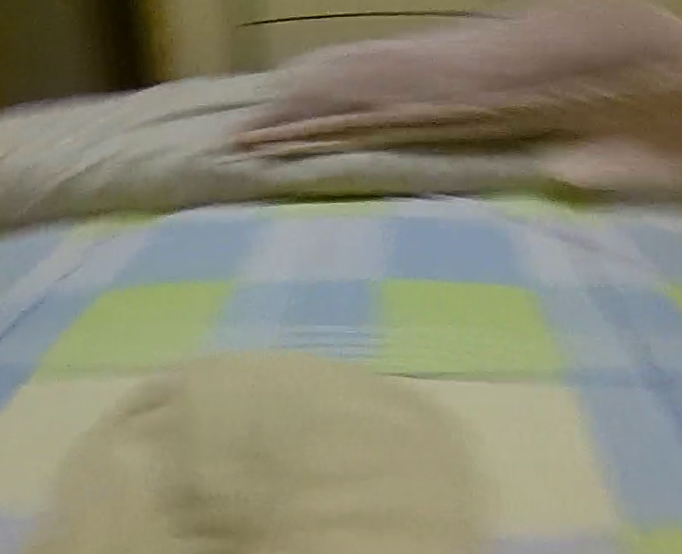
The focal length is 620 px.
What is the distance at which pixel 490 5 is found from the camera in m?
2.017

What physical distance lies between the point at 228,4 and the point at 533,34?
1551mm

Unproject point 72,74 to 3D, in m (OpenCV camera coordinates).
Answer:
(-1.381, -1.139, 3.059)

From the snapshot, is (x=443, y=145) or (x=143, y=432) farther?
(x=443, y=145)

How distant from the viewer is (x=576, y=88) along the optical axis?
2.562 feet

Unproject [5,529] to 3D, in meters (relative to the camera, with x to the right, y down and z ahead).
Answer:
(-0.188, 0.132, 0.298)

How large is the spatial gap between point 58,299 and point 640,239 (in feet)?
2.030

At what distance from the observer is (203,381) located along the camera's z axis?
0.357m

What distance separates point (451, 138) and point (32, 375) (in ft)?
1.948

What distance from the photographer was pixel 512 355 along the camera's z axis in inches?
17.56

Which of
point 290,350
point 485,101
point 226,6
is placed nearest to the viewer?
point 290,350

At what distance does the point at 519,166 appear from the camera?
80.5 centimetres

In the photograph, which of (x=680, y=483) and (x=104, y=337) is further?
(x=104, y=337)

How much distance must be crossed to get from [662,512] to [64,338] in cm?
47.8

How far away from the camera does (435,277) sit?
58.2 centimetres

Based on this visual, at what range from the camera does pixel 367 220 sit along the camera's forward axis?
2.393 feet

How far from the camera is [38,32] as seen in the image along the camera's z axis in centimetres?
296.7

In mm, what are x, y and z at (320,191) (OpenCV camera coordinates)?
(-27, -114, 834)

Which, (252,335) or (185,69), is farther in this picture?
(185,69)

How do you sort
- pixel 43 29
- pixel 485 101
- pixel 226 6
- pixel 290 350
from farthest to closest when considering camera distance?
pixel 43 29
pixel 226 6
pixel 485 101
pixel 290 350

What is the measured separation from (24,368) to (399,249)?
37.3cm

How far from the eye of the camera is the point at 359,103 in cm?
83.5

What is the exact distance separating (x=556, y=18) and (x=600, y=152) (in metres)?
0.233
